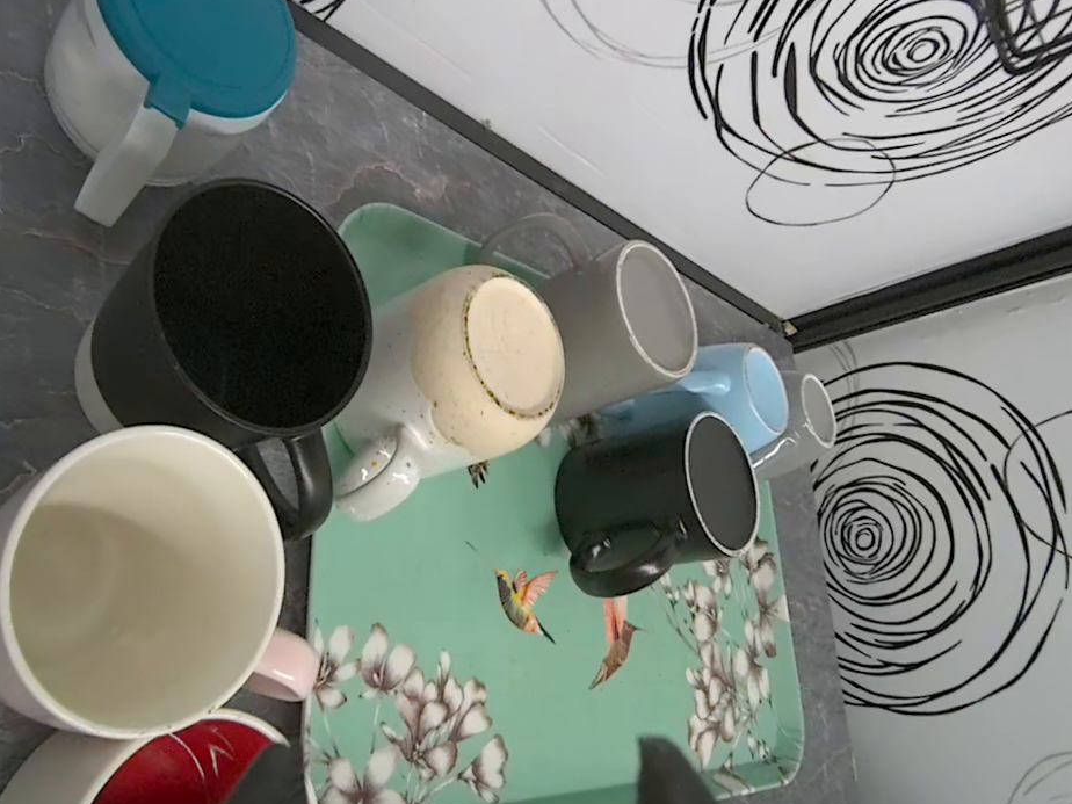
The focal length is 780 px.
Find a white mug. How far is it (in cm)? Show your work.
Location: (461, 388)
Opposite edges: (391, 303), (471, 463)
Size in the image = sqrt((471 - 391)^2 + (463 - 303)^2) = 179 px
True size ≈ 7.9 cm
Depth = focal length * true size / size in the image = 780 * 7.9 / 179 = 34.4 cm
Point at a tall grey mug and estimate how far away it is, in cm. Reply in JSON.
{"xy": [615, 301], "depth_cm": 40.2}
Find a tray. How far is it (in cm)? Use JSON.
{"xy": [515, 765], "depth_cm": 41.9}
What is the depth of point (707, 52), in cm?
54.1
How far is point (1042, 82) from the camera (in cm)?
55.8
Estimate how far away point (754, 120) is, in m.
0.60
